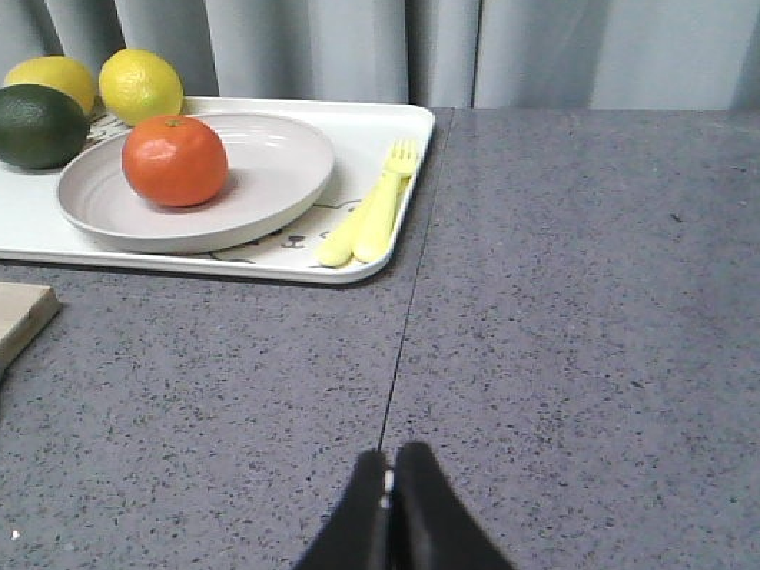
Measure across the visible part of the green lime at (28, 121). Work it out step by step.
Real span ≈ 6.4 cm
Opposite edges: (28, 85), (28, 168)
Span in pixels = 168 - 85 = 83 px
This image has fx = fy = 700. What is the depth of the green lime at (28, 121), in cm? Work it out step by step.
Depth = focal length · real span / span in pixels = 700 · 6.4 / 83 = 54.0 cm
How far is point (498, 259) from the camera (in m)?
0.454
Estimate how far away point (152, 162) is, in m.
0.481
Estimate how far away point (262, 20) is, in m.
0.664
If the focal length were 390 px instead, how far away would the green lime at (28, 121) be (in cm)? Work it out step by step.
Depth = focal length · real span / span in pixels = 390 · 6.4 / 83 = 30.1 cm
